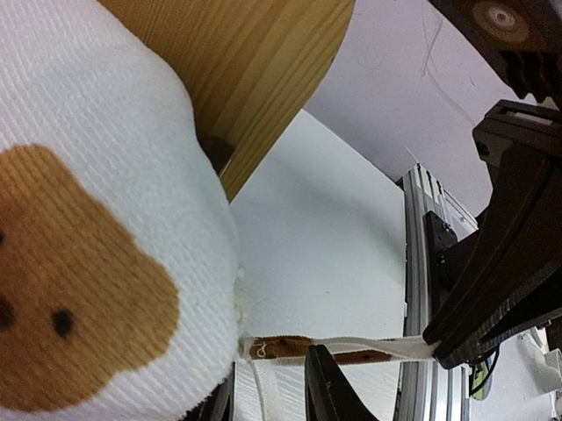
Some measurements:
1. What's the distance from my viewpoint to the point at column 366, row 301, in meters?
0.248
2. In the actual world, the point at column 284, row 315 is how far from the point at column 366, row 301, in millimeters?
90
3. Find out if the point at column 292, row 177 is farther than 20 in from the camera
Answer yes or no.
no
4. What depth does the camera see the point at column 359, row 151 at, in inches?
17.6
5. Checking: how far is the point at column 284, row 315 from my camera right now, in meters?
0.199
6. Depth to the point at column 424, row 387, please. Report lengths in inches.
8.2
